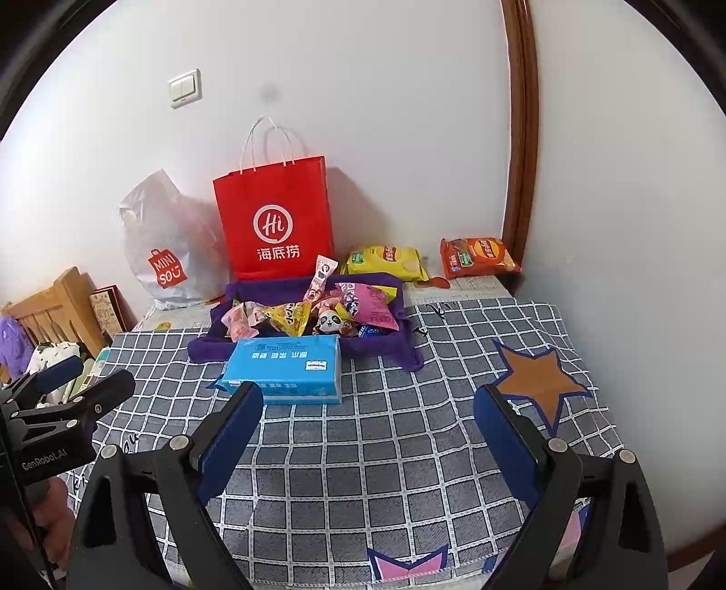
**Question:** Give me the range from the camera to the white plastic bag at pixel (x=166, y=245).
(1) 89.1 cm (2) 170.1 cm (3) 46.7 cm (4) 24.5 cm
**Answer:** 3

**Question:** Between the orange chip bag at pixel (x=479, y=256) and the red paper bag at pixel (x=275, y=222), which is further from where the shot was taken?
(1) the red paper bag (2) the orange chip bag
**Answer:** 2

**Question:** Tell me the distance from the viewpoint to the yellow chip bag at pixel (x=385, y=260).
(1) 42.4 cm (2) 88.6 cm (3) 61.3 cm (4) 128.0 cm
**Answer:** 3

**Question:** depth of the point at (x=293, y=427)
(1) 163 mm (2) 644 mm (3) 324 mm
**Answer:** 3

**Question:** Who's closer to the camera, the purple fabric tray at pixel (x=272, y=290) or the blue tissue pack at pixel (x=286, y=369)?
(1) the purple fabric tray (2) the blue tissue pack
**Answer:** 2

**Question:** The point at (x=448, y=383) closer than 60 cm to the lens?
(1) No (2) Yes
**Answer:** 2

